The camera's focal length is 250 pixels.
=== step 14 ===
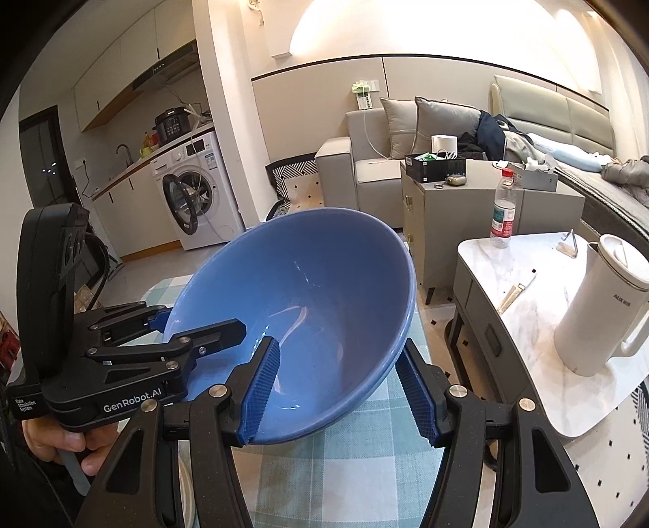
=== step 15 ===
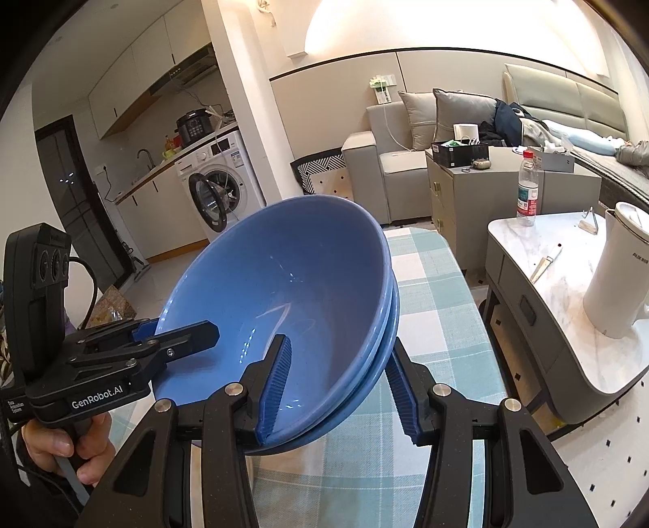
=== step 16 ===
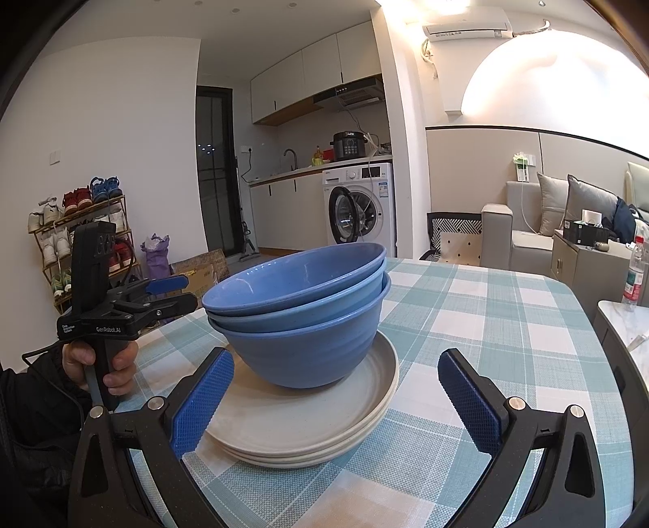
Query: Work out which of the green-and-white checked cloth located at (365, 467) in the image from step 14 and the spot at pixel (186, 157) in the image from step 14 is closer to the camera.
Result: I'd say the green-and-white checked cloth located at (365, 467) in the image from step 14.
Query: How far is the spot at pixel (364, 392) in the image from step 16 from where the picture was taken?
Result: 20cm, roughly.
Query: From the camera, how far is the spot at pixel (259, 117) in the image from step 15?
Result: 135cm from the camera.
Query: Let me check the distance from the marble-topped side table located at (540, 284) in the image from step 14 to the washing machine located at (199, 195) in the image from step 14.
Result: Best guess: 184cm.
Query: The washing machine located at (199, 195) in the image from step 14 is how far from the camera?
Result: Approximately 144cm.
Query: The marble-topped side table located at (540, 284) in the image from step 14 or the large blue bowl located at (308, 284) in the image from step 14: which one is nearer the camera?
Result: I'd say the large blue bowl.
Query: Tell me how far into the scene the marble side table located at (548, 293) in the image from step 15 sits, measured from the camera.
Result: 38cm.
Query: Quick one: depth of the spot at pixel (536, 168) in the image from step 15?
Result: Depth: 47cm.
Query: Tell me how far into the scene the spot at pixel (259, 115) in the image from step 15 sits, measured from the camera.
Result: Around 135cm.
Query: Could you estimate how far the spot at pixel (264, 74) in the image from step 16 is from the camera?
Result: Estimated at 211cm.
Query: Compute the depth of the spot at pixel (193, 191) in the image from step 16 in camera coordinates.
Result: 160cm.
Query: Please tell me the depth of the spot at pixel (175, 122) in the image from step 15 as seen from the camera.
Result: The camera is 166cm from the spot at pixel (175, 122) in the image from step 15.
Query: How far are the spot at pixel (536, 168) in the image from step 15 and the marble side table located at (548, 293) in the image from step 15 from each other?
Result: I get 36cm.
